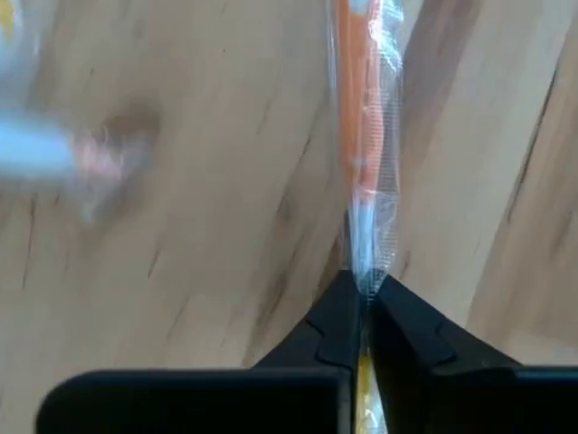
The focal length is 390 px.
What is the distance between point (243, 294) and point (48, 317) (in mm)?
53

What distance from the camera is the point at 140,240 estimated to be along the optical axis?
11.1 centimetres

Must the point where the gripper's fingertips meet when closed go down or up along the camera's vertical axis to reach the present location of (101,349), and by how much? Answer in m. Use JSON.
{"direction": "down", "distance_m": 0.018}

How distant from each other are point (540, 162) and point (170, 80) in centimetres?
10.7

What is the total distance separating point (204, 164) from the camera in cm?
11.0

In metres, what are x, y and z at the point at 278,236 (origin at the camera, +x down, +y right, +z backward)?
(0.006, -0.003, -0.110)

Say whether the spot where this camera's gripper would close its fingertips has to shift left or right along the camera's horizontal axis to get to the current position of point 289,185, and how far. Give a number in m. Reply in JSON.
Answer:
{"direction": "left", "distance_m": 0.022}

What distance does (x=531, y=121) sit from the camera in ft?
0.347

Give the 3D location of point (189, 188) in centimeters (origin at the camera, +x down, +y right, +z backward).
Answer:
(-0.8, -2.7, -11.0)

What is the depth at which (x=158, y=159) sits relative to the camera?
4.35 inches

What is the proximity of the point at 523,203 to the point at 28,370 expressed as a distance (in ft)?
0.480

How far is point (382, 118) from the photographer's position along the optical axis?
0.107 meters

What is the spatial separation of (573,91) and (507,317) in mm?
69

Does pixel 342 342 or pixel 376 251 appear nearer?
pixel 342 342

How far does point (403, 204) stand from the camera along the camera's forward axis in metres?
0.108

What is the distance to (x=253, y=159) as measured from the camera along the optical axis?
11.0 cm

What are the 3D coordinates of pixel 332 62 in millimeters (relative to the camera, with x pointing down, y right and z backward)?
(-43, 12, -108)

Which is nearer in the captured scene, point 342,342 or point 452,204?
point 342,342

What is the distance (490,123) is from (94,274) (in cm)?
11.9

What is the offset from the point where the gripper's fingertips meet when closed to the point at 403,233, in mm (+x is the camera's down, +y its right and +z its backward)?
(-14, 11, -1)

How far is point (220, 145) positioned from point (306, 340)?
0.063 meters

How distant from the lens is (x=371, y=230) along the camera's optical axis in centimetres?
10.6

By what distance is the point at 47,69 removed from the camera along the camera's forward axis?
110 mm

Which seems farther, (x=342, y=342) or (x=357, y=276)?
(x=357, y=276)

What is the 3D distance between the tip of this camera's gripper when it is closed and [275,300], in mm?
26
